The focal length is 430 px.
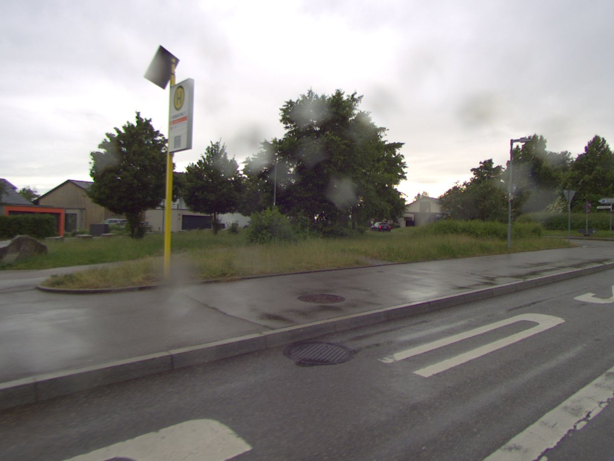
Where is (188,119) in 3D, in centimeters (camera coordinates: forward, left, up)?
(752, 210, 188)

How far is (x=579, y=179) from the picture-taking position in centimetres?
4370

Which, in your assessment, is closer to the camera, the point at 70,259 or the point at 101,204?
the point at 70,259

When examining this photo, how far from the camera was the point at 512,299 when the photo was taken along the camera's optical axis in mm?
8209

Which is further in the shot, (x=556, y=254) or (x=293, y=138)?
(x=293, y=138)

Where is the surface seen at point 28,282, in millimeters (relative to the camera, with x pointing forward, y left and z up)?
(7951, 5204, -927)

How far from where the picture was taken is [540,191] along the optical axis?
49.5 m

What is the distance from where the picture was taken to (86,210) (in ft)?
191

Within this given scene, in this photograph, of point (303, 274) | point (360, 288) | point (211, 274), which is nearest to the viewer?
point (360, 288)

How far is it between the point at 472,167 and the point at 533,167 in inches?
544

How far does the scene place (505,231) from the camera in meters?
20.5

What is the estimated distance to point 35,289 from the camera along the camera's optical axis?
23.0ft

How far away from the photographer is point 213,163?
3145 centimetres

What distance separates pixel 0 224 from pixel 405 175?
95.4 feet

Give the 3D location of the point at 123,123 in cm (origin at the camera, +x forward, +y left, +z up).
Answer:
(2325, 1006, 565)

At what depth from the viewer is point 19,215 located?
28.1 meters

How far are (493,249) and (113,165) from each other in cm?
1788

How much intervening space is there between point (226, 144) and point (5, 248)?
22.4 m

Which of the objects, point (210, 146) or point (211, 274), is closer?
point (211, 274)

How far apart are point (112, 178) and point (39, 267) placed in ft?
35.5

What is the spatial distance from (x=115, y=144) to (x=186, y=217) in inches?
1332

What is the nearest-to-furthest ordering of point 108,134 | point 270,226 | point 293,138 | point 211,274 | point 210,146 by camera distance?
point 211,274 → point 270,226 → point 293,138 → point 108,134 → point 210,146

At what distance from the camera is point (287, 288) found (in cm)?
770
